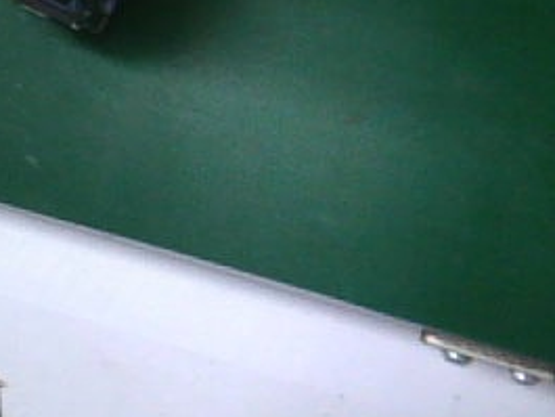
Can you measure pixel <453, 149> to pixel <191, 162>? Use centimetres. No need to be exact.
6 cm
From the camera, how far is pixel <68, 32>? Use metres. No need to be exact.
0.25 m
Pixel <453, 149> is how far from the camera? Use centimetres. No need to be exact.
24 cm
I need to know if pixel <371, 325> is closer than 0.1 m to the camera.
nope
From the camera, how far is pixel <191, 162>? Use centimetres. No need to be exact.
25 cm
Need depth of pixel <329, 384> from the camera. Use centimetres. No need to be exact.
30 cm
